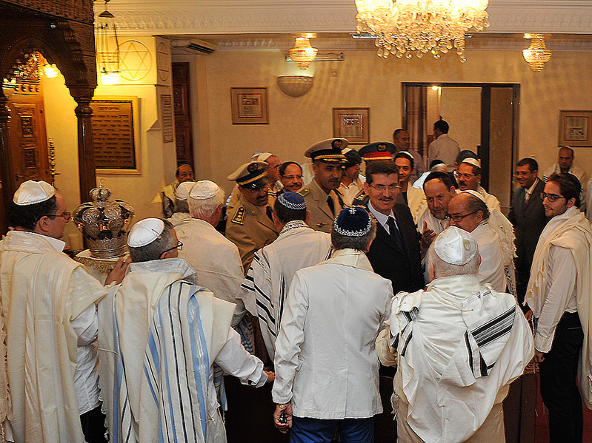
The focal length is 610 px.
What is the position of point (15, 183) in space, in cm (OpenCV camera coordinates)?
(-269, -36, 585)

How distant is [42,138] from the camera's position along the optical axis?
6843mm

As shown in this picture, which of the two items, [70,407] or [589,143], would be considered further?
[589,143]

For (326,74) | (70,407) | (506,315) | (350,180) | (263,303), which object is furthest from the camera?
(326,74)

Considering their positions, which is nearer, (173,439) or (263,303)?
(173,439)

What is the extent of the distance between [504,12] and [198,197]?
476 cm

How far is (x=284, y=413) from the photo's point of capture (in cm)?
259

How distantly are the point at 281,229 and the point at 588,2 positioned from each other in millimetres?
5343

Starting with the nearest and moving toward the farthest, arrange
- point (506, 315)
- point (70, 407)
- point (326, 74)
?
point (506, 315) → point (70, 407) → point (326, 74)

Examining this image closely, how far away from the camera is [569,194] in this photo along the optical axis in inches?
144

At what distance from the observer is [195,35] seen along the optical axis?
700 cm

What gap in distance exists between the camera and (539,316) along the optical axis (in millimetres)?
3530

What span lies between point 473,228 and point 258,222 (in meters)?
1.51

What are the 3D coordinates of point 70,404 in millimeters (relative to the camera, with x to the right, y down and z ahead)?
(-1009, 819, 2732)

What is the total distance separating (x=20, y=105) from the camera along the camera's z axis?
21.2ft

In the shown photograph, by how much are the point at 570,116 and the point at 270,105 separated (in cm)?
480

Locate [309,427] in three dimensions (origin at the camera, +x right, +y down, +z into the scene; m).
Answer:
(0.06, 0.89, 2.64)

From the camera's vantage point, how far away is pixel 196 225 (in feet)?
12.1

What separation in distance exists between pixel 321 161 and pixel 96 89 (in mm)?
3764

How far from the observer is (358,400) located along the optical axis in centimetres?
258

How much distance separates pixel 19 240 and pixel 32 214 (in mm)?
135

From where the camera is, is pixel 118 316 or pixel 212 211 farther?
pixel 212 211

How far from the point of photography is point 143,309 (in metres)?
2.41
